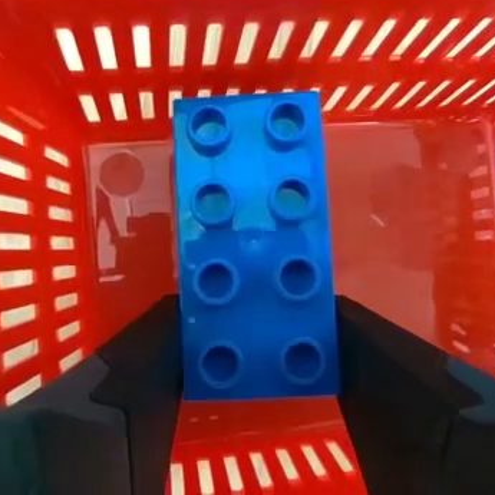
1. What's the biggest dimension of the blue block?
about 6.3 centimetres
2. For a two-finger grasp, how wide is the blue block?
about 3.1 centimetres
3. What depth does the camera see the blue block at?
about 9.5 centimetres
